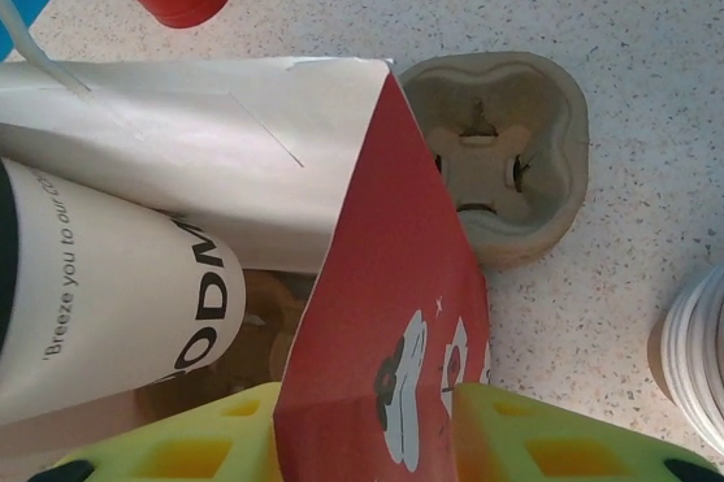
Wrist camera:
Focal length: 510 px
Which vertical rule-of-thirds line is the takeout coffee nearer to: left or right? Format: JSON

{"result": "left"}

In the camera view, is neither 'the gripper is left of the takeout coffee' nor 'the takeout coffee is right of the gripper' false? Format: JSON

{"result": "no"}

